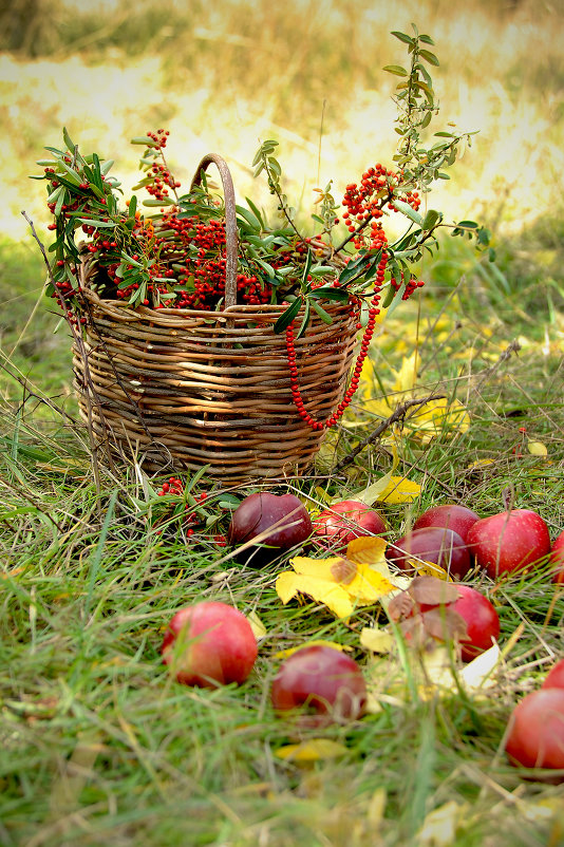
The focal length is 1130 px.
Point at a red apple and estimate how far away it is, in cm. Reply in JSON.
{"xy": [209, 645], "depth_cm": 91.0}
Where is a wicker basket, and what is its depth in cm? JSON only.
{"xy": [209, 379], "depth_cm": 111.7}
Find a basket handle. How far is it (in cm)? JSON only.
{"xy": [227, 222], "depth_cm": 112.5}
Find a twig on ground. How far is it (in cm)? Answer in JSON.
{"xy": [386, 426], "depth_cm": 121.4}
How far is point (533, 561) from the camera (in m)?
1.057
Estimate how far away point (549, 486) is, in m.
1.256
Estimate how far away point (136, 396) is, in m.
1.163
